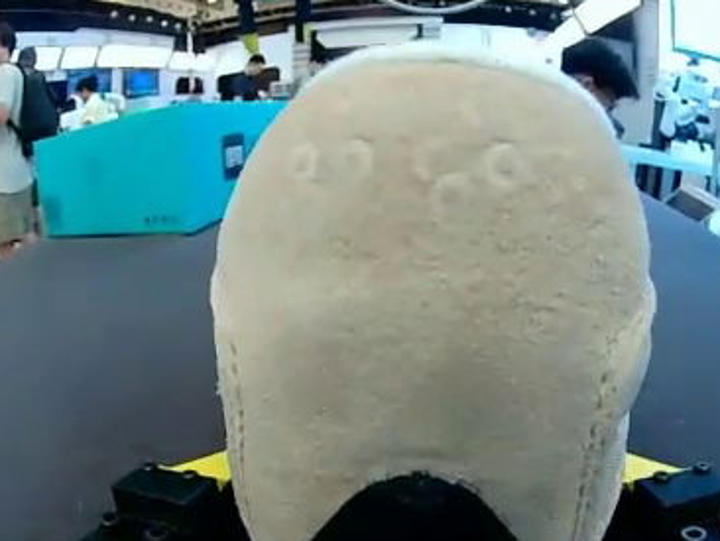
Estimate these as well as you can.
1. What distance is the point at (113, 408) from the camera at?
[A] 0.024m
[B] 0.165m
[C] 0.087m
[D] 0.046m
B
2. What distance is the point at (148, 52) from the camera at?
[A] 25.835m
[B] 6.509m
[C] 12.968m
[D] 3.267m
B
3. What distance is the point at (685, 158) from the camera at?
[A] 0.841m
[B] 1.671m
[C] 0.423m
B
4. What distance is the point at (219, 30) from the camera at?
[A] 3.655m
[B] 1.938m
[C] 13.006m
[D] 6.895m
D
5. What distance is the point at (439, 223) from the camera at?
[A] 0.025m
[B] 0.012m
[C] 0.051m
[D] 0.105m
C
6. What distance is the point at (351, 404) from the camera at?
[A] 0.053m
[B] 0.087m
A
